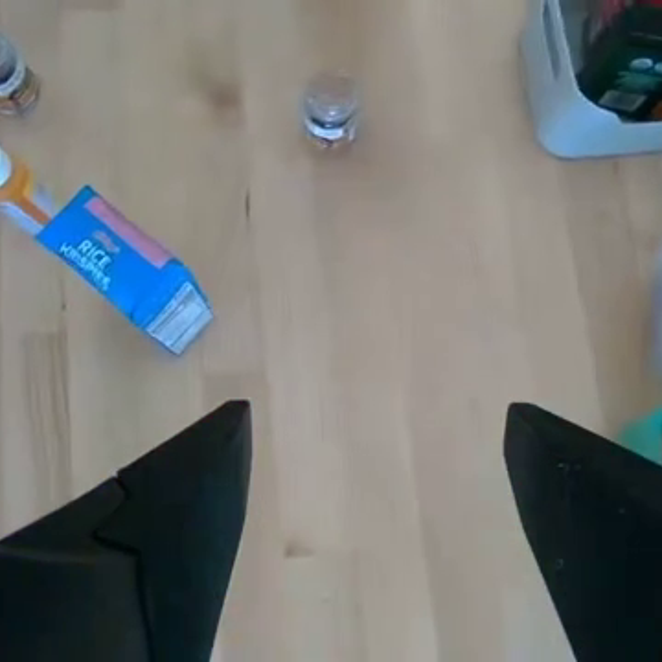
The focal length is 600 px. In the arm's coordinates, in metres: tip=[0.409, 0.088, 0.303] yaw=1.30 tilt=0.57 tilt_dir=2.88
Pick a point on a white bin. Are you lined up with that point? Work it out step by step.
White bin: pixel (582, 131)
Spot straight below the gripper: (344, 448)
Gap right in the image ≈ 0.166 m
Gap up in the image ≈ 0.218 m
Image right, in the arm's axes = (cos(yaw), sin(yaw)) = (cos(1.30), sin(1.30)) = (0.267, 0.964)
Image up, in the arm's axes = (-sin(yaw), cos(yaw)) = (-0.964, 0.267)
Move = gap right × image right + gap up × image up = 0.166 × (0.267, 0.964) + 0.218 × (-0.964, 0.267) = (-0.166, 0.218) m
Goal = tip + move = (0.409, 0.088) + (-0.166, 0.218) = (0.243, 0.306) m
Length of the move = √((-0.166)² + 0.218²) = 0.274 m
Lined up (within 0.02 m)? 0.274 ≥ 0.02, so no
